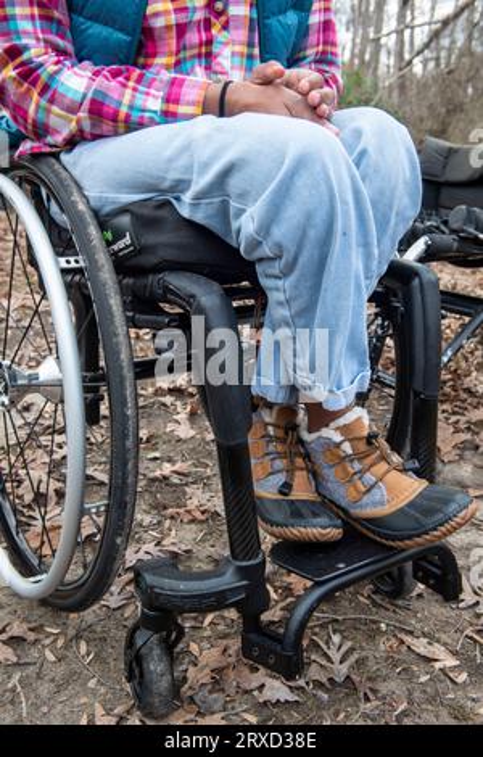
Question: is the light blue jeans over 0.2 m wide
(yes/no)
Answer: yes

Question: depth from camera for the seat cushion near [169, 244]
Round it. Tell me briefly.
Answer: 1.7 m or so.

